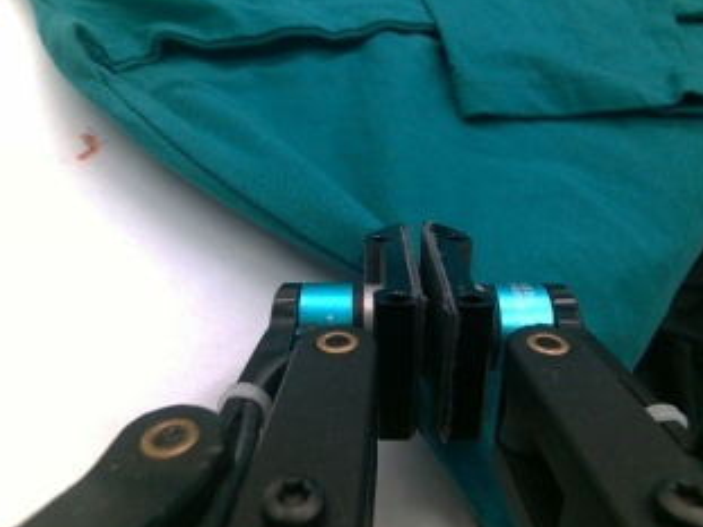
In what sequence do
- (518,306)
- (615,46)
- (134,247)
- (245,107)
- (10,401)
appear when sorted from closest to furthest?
(518,306)
(10,401)
(134,247)
(245,107)
(615,46)

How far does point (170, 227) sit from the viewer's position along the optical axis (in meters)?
0.136

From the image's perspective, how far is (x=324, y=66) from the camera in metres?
0.170

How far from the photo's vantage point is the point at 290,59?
169 millimetres

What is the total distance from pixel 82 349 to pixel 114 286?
1.7cm

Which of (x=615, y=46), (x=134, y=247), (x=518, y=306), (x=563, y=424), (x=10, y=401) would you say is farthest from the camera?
(x=615, y=46)

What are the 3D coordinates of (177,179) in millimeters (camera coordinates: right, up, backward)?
(-50, 24, -142)

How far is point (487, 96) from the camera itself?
0.573 feet

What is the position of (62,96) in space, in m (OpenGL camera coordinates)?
(-0.093, 0.054, -0.161)

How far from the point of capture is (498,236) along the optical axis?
0.148 meters

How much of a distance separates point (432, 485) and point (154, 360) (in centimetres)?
7.5

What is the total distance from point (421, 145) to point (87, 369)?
0.115 m

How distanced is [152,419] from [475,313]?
0.158ft

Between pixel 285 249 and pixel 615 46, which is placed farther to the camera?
pixel 615 46

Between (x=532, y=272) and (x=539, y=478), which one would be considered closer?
(x=539, y=478)

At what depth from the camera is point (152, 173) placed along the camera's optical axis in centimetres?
14.4

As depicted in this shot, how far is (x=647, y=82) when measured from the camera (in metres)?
0.187

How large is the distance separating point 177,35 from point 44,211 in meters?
0.068

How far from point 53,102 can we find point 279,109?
72 millimetres

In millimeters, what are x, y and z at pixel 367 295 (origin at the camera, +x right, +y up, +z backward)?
(3, -5, -85)

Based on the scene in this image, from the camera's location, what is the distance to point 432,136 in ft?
0.540

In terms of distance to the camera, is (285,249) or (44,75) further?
(44,75)

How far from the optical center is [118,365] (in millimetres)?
114
